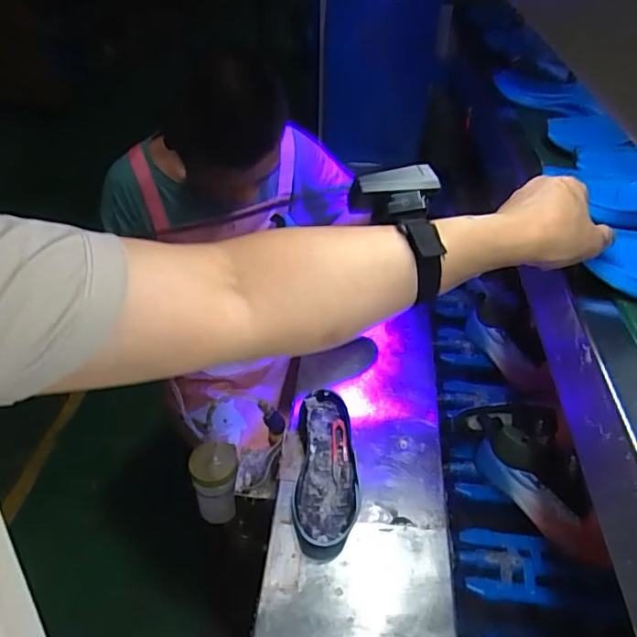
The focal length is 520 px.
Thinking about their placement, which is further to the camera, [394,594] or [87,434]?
[87,434]

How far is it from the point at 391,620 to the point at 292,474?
233 millimetres

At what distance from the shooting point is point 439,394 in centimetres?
94.2

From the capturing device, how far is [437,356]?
1.031m

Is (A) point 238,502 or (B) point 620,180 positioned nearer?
(B) point 620,180

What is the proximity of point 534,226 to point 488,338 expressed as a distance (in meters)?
0.617

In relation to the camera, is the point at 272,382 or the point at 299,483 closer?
the point at 299,483

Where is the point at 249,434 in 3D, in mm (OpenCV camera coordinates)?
(-142, 237, 1074)

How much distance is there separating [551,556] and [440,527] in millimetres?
166

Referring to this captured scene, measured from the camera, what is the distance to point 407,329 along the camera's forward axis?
1.046 metres

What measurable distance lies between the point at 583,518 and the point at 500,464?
0.124 metres

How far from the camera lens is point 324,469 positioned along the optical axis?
2.530 feet

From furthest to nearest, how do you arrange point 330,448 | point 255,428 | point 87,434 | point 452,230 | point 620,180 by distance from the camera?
1. point 87,434
2. point 255,428
3. point 330,448
4. point 620,180
5. point 452,230

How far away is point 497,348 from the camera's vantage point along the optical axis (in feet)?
3.266

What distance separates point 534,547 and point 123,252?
71.8 centimetres

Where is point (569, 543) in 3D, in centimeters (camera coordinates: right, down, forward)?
(34.1, 30.5, 71.2)

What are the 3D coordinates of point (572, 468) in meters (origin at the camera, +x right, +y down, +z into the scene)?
(0.351, 0.207, 0.726)

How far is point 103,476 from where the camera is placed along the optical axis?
5.681 ft

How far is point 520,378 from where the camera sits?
0.967 meters

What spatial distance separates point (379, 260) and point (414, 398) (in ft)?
1.843

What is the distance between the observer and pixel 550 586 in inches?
27.62

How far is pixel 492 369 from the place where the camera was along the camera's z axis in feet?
3.283

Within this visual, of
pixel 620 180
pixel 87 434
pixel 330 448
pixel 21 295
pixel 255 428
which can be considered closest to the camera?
pixel 21 295
